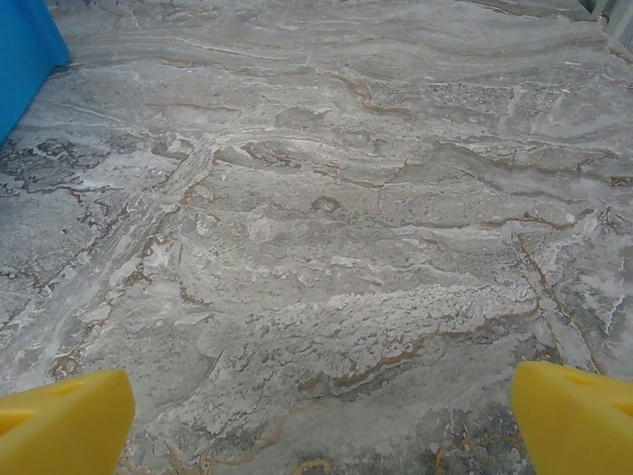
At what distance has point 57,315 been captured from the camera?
0.17 m

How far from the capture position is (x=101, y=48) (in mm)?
313

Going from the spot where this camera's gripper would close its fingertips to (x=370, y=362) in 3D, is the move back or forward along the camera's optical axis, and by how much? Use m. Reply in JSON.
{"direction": "forward", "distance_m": 0.060}

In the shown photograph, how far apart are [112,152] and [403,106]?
187 mm

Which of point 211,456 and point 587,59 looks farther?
point 587,59

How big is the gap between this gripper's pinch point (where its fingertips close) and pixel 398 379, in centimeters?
6.7

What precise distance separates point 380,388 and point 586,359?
8.3 cm

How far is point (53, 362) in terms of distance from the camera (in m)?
0.16

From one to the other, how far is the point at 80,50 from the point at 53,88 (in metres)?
0.05

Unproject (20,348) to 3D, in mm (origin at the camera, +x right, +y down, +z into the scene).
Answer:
(-125, 47, 160)

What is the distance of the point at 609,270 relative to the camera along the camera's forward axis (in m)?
0.18

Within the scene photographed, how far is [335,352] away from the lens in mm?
156

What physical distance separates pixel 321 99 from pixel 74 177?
16.1 cm

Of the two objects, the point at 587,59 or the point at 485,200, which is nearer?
the point at 485,200

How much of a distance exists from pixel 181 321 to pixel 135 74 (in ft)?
0.70

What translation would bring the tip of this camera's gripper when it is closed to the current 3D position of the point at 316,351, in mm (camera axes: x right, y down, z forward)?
(-1, 11, 63)

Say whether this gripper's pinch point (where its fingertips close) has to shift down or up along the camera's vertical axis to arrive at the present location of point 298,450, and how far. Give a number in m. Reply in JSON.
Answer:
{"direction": "down", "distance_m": 0.040}

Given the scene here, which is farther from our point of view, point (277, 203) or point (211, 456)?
point (277, 203)

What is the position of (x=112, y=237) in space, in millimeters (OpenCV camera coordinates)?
(-104, 0, 194)

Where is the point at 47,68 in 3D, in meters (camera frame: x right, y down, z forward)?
(-0.202, -0.127, 0.287)

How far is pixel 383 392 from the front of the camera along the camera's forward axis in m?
0.15

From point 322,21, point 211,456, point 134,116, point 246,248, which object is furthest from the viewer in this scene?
point 322,21

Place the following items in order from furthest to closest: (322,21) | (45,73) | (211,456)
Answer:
(322,21), (45,73), (211,456)

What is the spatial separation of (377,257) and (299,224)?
43 mm

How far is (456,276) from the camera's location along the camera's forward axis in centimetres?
17.6

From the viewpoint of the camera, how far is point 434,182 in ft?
0.70

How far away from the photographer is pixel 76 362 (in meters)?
0.16
